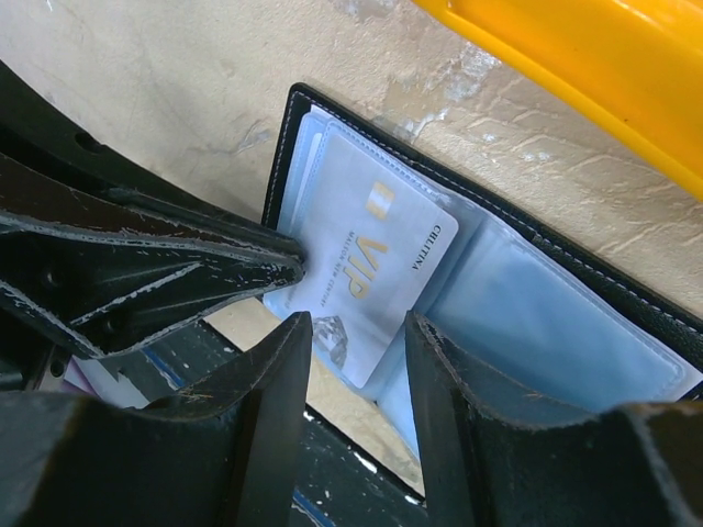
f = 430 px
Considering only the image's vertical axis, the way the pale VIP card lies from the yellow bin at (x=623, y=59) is down.
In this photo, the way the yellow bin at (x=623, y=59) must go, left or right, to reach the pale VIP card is left.
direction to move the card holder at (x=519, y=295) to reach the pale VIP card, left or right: left
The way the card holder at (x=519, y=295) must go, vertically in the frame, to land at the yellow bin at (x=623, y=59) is up.
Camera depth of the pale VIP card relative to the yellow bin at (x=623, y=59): farther.
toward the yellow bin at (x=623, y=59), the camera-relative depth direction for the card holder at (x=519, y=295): closer
